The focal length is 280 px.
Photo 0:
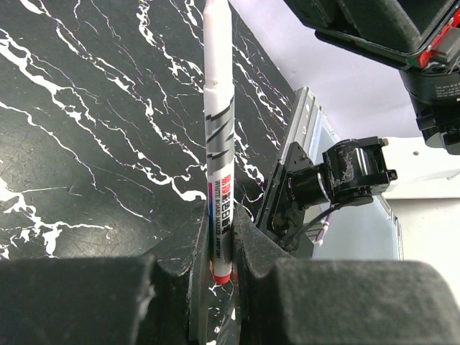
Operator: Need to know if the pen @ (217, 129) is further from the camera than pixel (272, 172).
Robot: Nope
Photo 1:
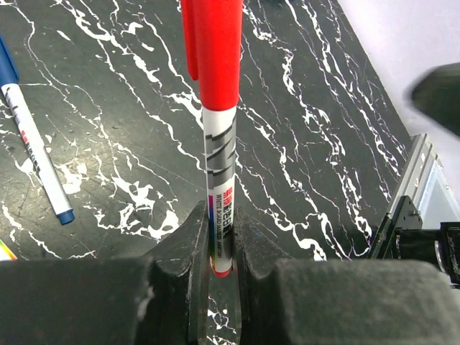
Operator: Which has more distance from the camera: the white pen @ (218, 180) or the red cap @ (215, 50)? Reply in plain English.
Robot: The farther one is the white pen.
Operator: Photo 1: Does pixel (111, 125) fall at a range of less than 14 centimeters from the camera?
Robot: Nope
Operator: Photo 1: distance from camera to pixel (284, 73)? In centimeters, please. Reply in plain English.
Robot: 36.7 centimeters from the camera.
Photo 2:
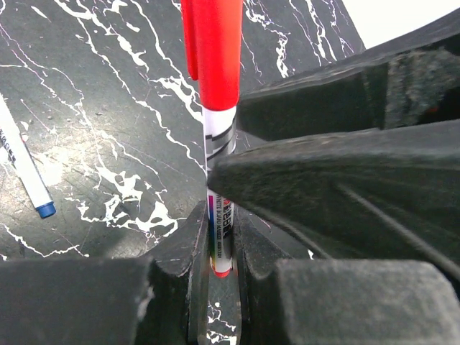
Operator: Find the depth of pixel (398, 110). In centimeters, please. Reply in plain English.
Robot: That's 9.8 centimeters.
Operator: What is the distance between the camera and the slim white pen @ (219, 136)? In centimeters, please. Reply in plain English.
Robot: Roughly 8.4 centimeters from the viewpoint.
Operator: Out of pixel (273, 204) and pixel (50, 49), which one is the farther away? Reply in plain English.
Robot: Probably pixel (50, 49).
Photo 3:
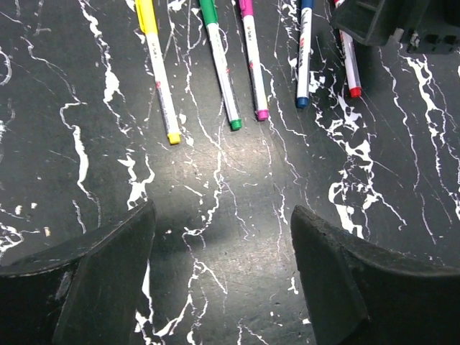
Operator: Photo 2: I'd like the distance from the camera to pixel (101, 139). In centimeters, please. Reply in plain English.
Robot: 21.1 centimeters from the camera.
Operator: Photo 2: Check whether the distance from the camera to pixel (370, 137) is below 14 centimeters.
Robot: Yep
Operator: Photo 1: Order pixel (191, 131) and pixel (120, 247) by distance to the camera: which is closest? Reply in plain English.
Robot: Pixel (120, 247) is nearer the lens.
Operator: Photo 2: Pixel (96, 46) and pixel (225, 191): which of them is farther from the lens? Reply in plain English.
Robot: Probably pixel (96, 46).
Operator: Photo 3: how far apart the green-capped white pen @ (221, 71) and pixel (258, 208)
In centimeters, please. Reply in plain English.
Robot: 13.0 centimeters or so.
